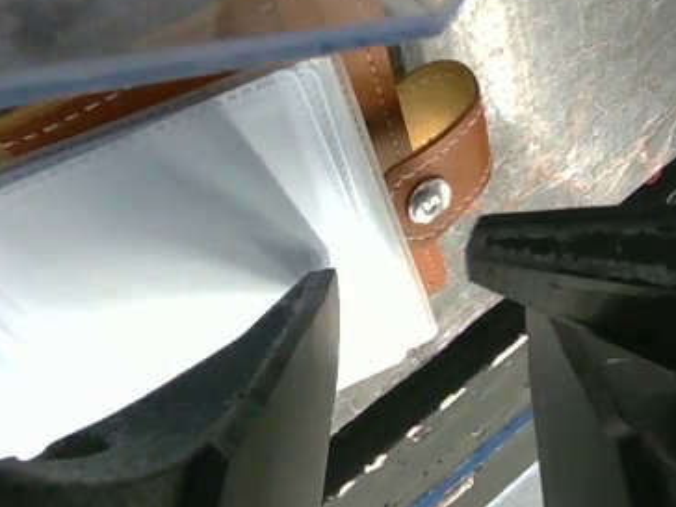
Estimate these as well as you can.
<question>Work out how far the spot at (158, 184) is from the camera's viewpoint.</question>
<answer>12.6 cm</answer>
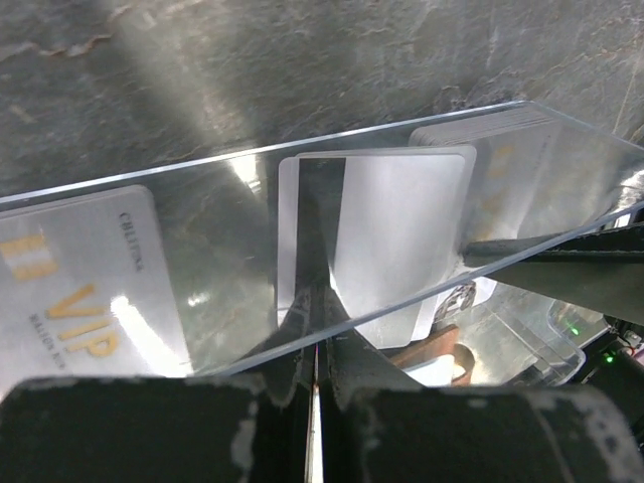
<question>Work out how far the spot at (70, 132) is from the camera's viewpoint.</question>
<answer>9.2 cm</answer>
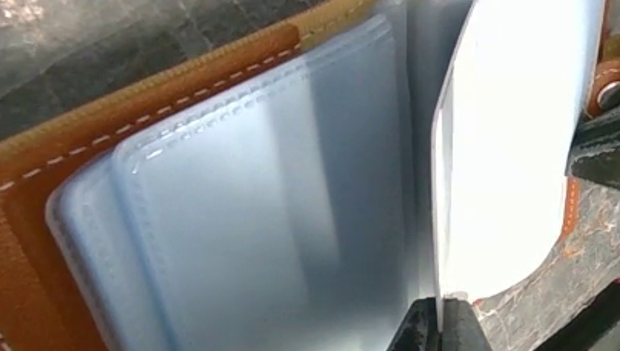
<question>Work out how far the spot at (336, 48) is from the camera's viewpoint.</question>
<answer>11.8 cm</answer>
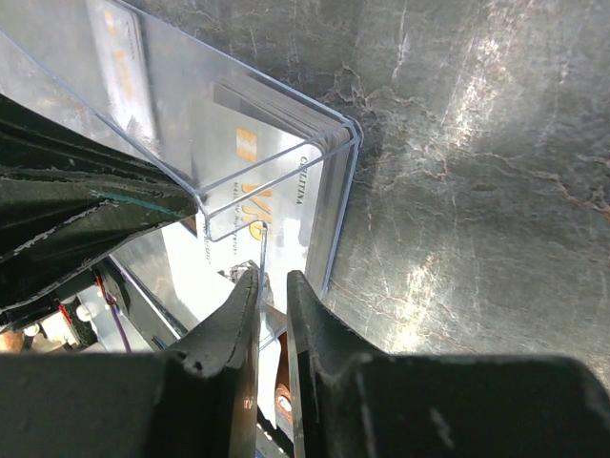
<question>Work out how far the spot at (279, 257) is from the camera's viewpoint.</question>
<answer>17.2 cm</answer>
